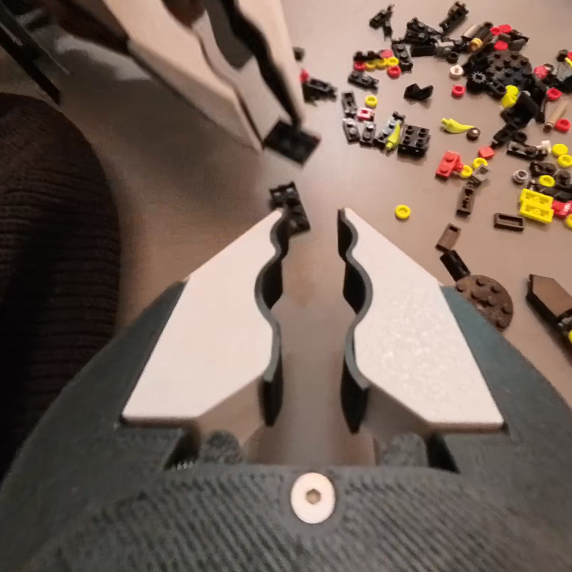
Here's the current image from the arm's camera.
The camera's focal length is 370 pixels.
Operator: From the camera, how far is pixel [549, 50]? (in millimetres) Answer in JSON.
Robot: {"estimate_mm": 226}
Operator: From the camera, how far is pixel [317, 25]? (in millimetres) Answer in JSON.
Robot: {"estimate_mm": 257}
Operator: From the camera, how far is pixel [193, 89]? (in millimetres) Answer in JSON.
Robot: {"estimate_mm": 145}
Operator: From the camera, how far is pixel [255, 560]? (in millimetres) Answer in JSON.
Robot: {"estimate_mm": 49}
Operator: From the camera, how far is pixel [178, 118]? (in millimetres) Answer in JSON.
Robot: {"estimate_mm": 246}
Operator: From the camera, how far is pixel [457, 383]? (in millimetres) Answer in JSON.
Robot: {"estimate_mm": 70}
